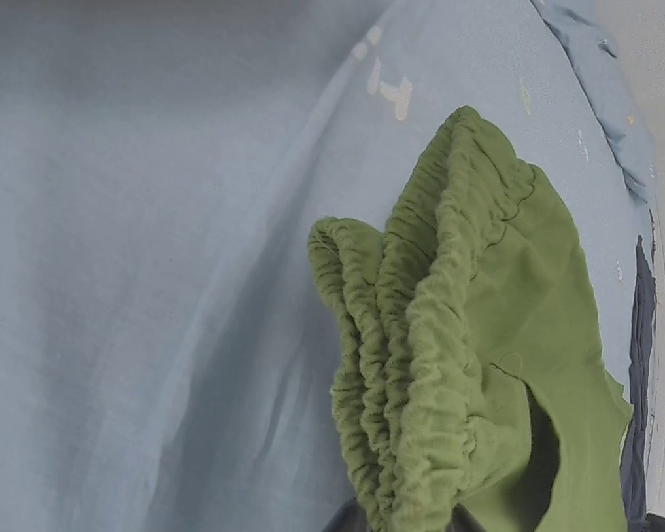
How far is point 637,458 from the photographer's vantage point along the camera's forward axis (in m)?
0.393

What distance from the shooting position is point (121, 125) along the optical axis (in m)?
0.098

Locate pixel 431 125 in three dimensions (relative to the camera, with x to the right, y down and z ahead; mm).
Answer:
(54, -83, 186)

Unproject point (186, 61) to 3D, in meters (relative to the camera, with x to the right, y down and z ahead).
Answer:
(-0.053, -0.073, 0.112)

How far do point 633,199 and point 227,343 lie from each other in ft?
3.404

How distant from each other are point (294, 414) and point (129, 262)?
7.2cm

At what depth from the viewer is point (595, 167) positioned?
0.444 meters

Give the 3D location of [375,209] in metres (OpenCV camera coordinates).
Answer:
(0.018, -0.025, 0.150)

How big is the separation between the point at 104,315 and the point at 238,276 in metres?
0.042

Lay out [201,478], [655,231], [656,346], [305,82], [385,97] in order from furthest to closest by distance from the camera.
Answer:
[655,231]
[656,346]
[385,97]
[305,82]
[201,478]

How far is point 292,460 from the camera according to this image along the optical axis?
0.107 metres

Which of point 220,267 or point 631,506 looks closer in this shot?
point 220,267

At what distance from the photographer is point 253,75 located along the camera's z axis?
0.409 ft

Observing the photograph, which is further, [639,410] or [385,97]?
[639,410]

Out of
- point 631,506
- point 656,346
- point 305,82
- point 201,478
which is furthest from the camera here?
point 656,346

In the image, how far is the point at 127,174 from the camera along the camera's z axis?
9.7 centimetres

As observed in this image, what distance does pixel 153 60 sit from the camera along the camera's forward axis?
4.14 inches

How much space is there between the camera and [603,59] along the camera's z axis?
50.8 cm

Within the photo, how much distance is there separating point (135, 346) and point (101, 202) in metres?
0.042

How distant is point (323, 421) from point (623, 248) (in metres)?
0.672

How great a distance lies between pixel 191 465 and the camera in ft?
0.294

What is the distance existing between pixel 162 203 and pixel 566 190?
1.259 feet

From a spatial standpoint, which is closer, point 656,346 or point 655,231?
point 656,346
